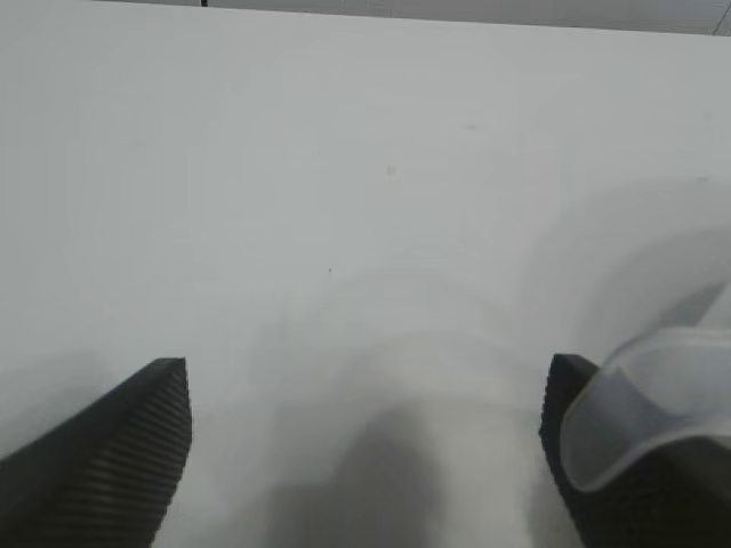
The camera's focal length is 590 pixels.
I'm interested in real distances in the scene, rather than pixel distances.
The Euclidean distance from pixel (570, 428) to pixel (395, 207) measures 0.129 m.
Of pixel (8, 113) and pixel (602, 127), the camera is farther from pixel (602, 127).
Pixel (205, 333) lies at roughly 0.175 m from the camera.
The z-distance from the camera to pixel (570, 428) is 0.111 m.
